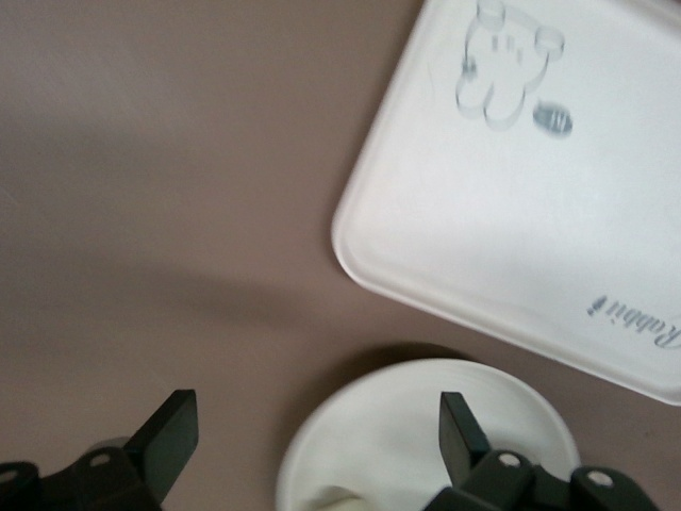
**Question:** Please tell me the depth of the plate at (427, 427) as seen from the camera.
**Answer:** 287 mm.

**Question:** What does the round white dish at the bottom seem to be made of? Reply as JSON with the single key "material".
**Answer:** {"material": "plastic or ceramic"}

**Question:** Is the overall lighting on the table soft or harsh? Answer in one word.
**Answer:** Soft

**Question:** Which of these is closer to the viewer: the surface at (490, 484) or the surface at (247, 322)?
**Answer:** The surface at (490, 484).

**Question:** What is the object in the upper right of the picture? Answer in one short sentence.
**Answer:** It is a white tray with rounded corners and a cartoon animal drawn on it.

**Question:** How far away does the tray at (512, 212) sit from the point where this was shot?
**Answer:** 263 mm.

